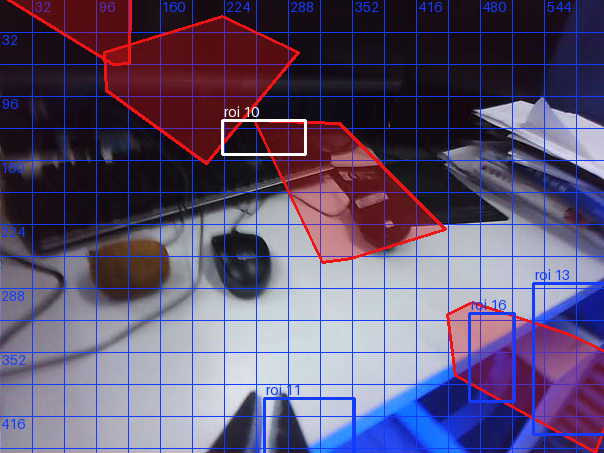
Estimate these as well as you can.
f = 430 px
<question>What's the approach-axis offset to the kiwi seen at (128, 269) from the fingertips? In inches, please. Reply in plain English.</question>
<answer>Measured along the approach axis, the fingertips are short of the kiwi seen at (128, 269) by 10.3 inches.</answer>
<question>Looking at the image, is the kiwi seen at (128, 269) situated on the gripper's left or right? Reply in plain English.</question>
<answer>Compared with the jaws, the kiwi seen at (128, 269) is off to the left.</answer>
